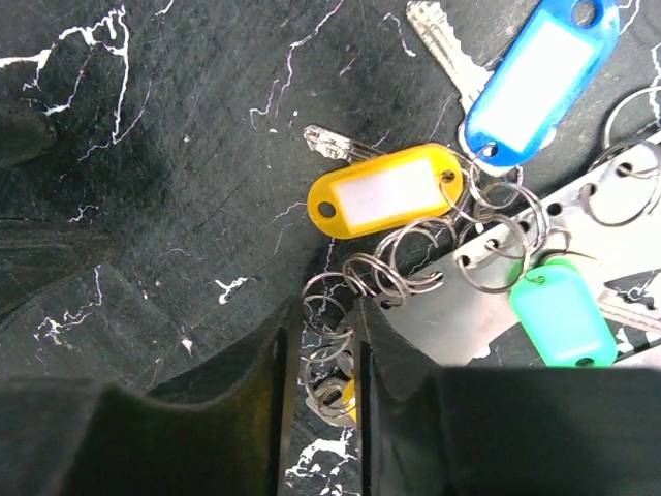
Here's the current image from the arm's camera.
1. If this photo were rotated 180 degrees, which would then sit nearer the bottom edge, the yellow-tagged key at (374, 195) or the blue-tagged key at (520, 100)?
the blue-tagged key
2. If you extend the line from the yellow-tagged key at (374, 195) through the green key at (553, 302) beyond the green key at (553, 302), does it keep heading left or right horizontally?
right
3. If the photo were rotated 90 degrees clockwise, which would be further right: the blue-tagged key at (520, 100) or the green key at (553, 302)?
the blue-tagged key
4. False or true: from the camera, it is false that the yellow-tagged key at (374, 195) is left of the green key at (553, 302)?
false
5. If a conveyor moved the blue-tagged key at (520, 100) sideways until it reached the gripper, would it carry the blue-tagged key at (520, 100) left or right in the camera image?
left
6. Laying a cloth over one half of the frame, right or left, which half leaves the blue-tagged key at (520, 100) covered?
right
